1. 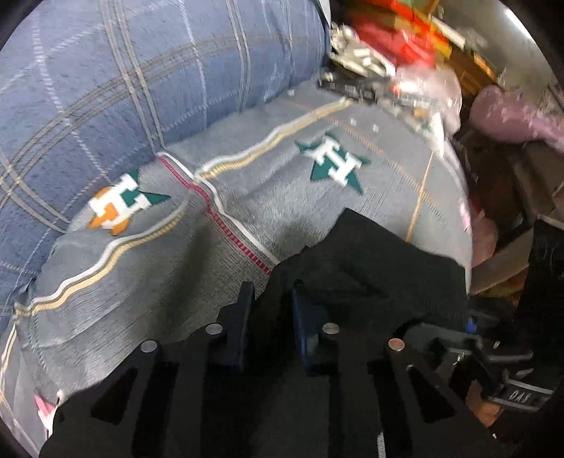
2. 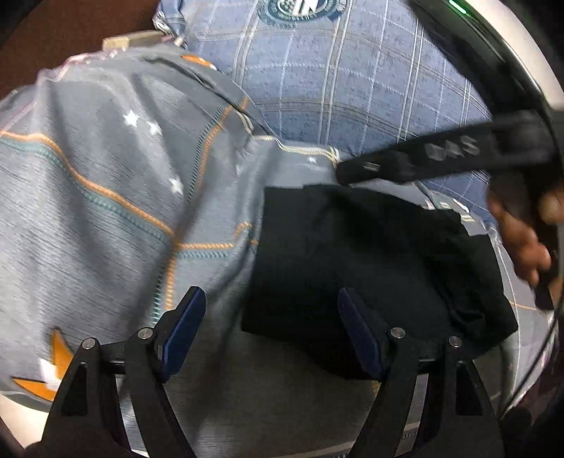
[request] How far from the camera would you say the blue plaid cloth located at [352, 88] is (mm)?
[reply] That's 292 millimetres.
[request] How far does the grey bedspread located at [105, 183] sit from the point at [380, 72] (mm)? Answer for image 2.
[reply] Straight line: 420 millimetres.
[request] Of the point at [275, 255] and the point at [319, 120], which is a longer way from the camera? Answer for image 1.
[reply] The farther one is the point at [319, 120].
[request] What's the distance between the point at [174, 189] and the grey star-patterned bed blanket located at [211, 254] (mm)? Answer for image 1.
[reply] I get 84 millimetres.
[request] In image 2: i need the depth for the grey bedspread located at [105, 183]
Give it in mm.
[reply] The camera is 113 millimetres from the grey bedspread located at [105, 183].
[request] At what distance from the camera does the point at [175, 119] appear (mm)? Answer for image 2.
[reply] Its depth is about 181 millimetres.
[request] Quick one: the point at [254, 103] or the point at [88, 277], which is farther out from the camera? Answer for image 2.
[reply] My answer is the point at [254, 103].
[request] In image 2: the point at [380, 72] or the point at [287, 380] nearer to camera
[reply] Pretty sure it's the point at [287, 380].
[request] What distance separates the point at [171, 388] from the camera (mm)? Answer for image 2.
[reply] 92 millimetres or so.
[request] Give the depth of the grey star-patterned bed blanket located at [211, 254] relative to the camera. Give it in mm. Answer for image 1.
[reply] It's about 164 millimetres away.
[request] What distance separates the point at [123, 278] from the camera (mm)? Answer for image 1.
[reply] Around 141 millimetres.
